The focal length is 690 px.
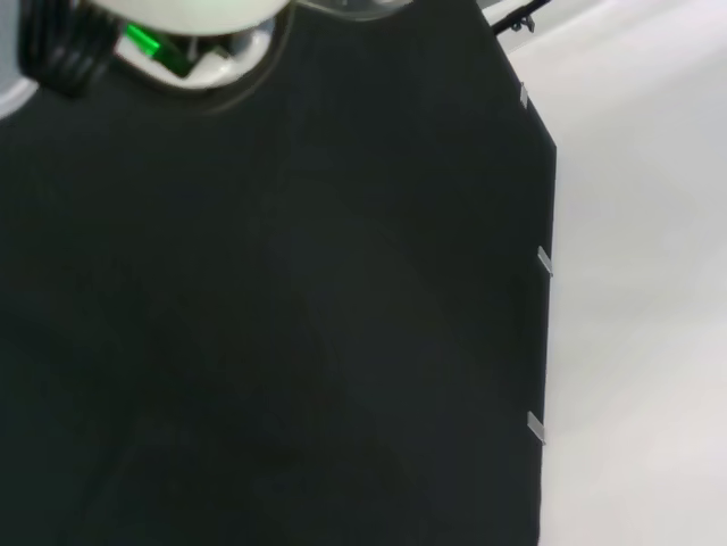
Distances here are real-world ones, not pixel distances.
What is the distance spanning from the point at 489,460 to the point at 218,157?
400 millimetres

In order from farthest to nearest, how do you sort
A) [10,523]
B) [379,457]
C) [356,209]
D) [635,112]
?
[635,112] > [356,209] > [379,457] > [10,523]

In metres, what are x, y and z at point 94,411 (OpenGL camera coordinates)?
(-0.135, -0.068, -0.346)

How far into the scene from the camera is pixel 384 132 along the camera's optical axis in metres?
0.65

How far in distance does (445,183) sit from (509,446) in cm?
28.2

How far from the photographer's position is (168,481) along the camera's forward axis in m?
0.37

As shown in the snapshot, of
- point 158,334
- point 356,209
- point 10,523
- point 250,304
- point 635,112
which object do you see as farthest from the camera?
point 635,112

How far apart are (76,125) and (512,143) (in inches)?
26.25

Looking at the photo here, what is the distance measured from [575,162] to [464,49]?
271 mm

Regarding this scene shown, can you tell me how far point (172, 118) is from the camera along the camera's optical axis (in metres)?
0.43

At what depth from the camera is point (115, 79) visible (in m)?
0.41

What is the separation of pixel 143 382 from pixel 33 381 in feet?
0.20

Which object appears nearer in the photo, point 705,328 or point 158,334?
point 158,334

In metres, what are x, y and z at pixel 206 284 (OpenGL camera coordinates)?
(-0.098, -0.007, -0.426)

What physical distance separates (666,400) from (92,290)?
59.7 cm

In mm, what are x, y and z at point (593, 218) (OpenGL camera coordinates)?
(306, 75, -942)

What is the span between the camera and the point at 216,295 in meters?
0.43

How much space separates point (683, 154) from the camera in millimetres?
900

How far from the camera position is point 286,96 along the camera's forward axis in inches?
21.26

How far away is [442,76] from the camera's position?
796 millimetres

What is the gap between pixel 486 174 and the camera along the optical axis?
2.740ft

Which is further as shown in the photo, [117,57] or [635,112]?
[635,112]

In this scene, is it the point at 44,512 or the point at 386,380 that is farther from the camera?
the point at 386,380
